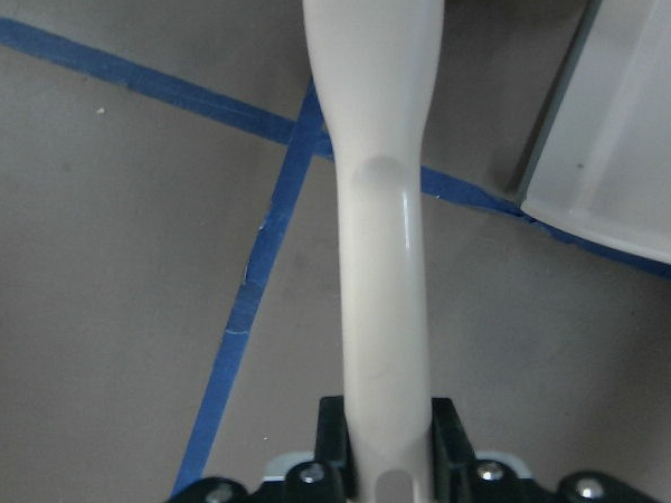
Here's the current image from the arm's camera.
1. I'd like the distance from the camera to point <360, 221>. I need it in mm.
141 millimetres
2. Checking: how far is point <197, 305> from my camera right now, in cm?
21.2 centimetres
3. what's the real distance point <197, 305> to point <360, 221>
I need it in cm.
9.9 centimetres
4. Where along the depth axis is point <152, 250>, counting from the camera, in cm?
20.6 centimetres
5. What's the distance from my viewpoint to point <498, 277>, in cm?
21.6 centimetres
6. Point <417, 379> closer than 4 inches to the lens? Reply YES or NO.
NO
